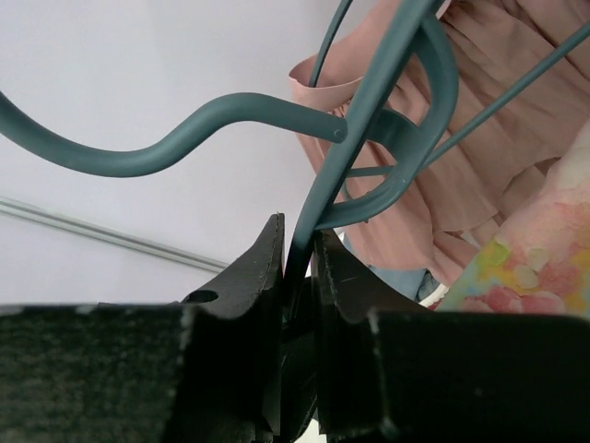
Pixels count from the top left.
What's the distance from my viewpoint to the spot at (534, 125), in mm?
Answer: 296
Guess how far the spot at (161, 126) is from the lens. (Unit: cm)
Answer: 58.9
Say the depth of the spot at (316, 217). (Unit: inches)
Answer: 4.7
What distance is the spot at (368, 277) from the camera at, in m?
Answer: 0.088
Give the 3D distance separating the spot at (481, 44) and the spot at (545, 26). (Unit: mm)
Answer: 40
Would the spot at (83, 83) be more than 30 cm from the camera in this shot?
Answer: yes
